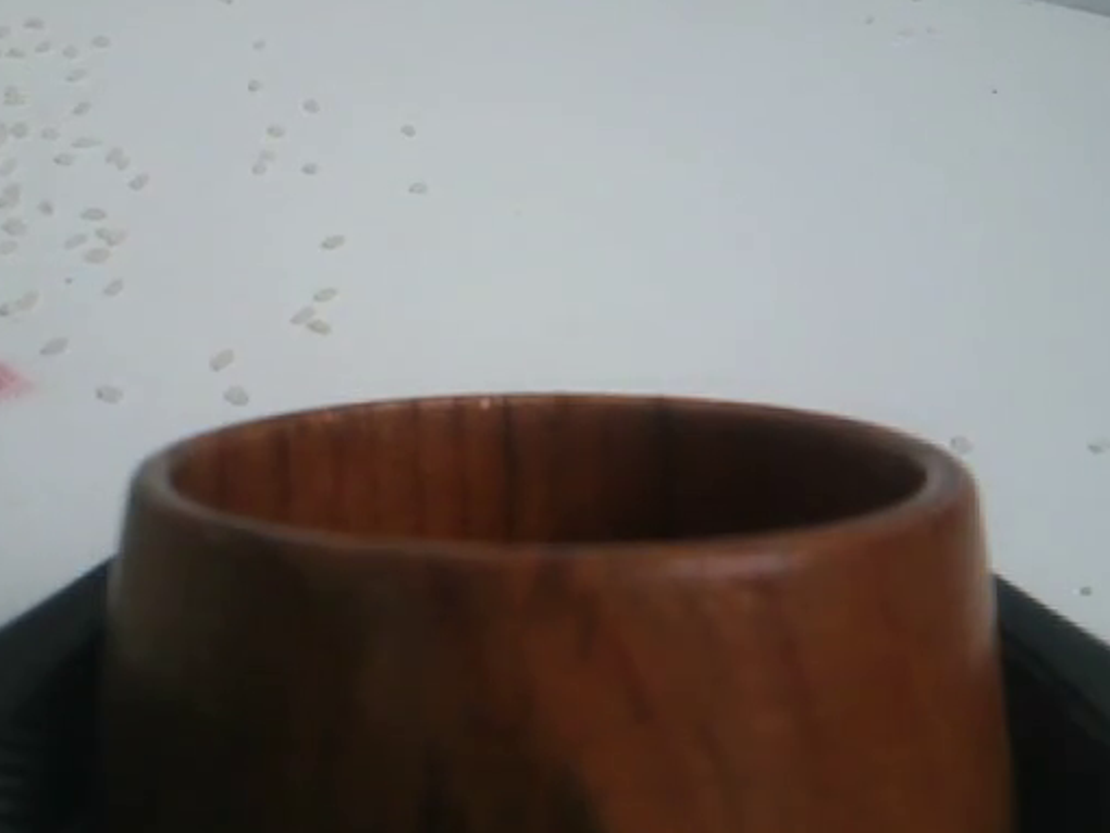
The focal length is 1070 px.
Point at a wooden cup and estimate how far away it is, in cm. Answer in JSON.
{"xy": [547, 647], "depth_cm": 6.5}
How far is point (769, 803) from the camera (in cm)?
6.7
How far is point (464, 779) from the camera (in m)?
0.07
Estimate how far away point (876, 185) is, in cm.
28.5
